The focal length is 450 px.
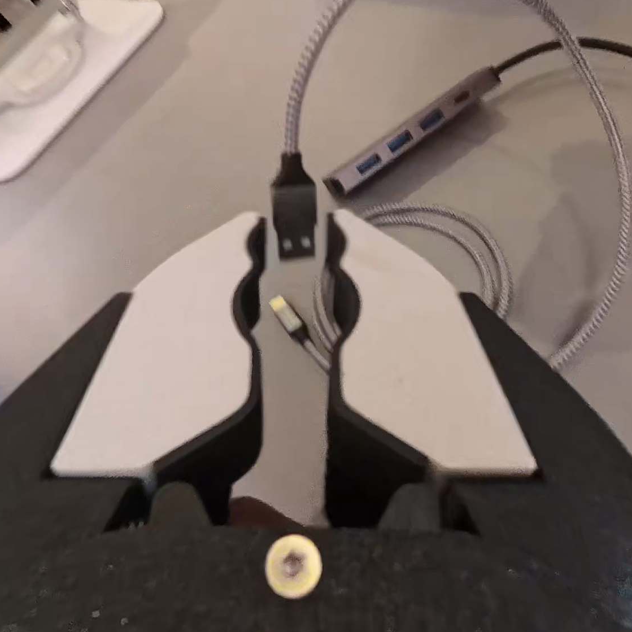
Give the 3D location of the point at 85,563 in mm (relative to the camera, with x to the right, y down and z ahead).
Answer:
(-25, 26, 53)

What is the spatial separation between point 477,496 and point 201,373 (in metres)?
0.04

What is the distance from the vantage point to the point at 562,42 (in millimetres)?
151

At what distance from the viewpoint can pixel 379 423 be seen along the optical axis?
0.236 ft

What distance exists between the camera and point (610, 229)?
7.79 inches

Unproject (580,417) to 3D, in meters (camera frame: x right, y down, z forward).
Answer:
(0.040, 0.015, 0.074)

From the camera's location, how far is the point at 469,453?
0.07 metres

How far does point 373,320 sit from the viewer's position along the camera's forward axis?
8.9cm

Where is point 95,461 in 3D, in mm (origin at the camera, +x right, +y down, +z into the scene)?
(-31, 19, 66)

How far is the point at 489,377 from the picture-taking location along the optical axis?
0.260 feet

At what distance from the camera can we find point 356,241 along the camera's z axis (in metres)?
0.11

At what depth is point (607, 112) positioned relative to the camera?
0.18 m

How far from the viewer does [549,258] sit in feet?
0.66
